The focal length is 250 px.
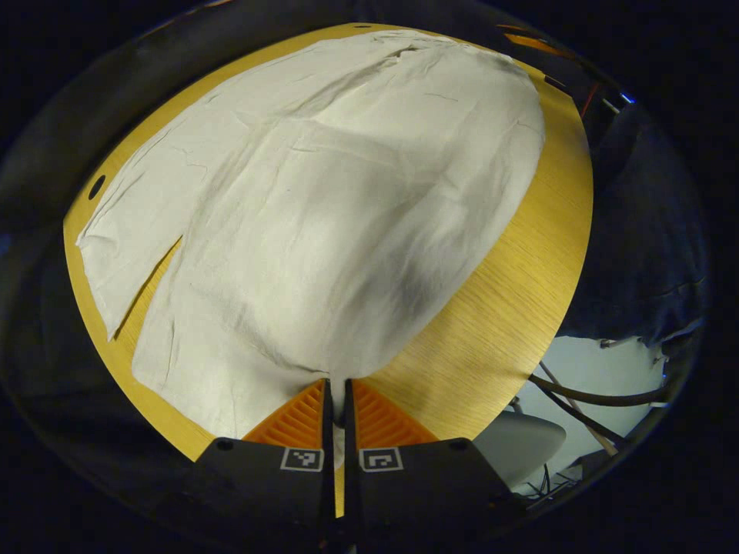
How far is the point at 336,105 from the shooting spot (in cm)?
16.6

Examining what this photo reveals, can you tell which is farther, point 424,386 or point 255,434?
point 424,386

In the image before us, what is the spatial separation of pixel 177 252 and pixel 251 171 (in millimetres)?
93

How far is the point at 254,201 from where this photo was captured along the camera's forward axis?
0.498 ft

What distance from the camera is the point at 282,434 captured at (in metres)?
0.076

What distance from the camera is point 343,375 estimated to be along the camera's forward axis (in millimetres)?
132

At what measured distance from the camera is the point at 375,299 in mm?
136

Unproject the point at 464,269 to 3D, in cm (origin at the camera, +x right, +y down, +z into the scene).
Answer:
(5.6, -0.5, 13.8)

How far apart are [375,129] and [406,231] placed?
101mm

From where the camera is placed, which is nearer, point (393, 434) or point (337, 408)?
point (393, 434)

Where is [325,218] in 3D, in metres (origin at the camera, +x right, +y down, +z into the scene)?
(-0.026, -0.041, 0.145)

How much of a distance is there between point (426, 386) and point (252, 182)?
0.196m

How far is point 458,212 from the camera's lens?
0.139m

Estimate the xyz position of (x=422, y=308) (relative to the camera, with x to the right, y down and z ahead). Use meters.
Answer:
(0.030, 0.020, 0.137)

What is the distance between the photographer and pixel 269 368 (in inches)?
5.22

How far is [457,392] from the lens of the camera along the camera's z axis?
0.426 feet

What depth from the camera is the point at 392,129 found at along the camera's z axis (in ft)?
0.516

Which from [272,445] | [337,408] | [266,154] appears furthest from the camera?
[266,154]

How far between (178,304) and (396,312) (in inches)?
6.10

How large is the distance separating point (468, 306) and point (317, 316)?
8.8 cm

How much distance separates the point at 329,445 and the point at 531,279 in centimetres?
15.5

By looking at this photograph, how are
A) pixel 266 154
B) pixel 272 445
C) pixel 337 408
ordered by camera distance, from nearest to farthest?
pixel 272 445
pixel 337 408
pixel 266 154

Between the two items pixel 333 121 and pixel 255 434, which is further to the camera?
pixel 333 121
